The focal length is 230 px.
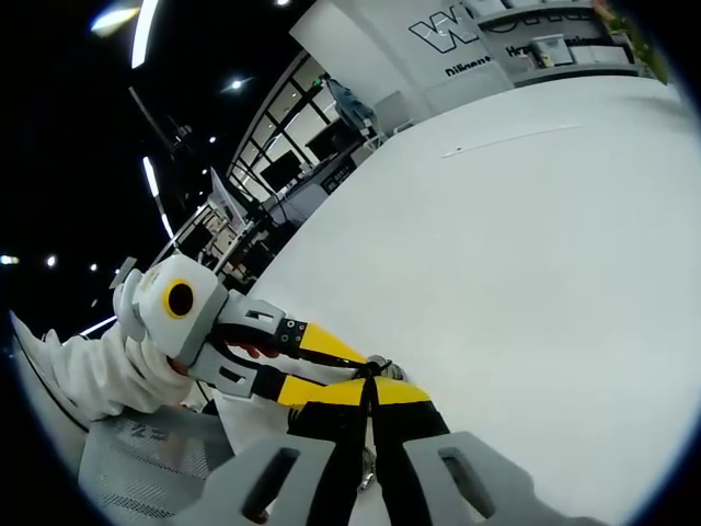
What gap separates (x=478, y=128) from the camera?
405mm

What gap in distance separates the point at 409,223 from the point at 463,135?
322mm

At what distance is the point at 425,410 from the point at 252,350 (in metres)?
0.18

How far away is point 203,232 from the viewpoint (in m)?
2.95

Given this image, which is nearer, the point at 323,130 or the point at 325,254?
the point at 325,254

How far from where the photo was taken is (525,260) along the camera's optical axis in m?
0.14

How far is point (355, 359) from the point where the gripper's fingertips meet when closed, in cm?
1.8

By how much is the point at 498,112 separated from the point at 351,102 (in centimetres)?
206.8

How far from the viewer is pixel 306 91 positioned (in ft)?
9.29

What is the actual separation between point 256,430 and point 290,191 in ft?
8.00

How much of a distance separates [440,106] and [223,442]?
4.281 feet

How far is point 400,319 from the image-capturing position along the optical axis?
0.610 feet

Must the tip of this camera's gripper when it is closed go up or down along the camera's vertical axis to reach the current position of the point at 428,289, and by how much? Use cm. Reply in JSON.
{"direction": "up", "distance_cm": 4.4}

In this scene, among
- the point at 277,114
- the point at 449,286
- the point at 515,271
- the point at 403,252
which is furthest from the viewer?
the point at 277,114

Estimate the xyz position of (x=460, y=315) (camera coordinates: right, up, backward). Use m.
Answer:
(0.069, -0.033, -0.152)

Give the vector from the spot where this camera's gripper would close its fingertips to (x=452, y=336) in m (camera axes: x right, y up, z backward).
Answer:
(0.057, 0.016, -0.019)

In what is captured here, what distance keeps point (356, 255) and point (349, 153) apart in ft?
7.31

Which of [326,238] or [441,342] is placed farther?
[326,238]

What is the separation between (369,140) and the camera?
2208 mm

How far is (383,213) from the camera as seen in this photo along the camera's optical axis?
363 mm

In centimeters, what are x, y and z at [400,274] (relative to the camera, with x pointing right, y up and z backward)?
(3.8, -0.6, -22.9)

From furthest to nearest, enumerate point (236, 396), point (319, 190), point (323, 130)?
point (323, 130), point (319, 190), point (236, 396)

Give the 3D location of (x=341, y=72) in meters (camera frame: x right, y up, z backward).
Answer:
(-0.227, 2.099, -1.818)

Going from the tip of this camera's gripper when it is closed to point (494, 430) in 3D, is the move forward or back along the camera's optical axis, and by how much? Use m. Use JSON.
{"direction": "back", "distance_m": 0.042}

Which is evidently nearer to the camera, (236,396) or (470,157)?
(236,396)

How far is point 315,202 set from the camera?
222.1cm

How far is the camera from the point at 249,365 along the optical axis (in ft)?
0.45
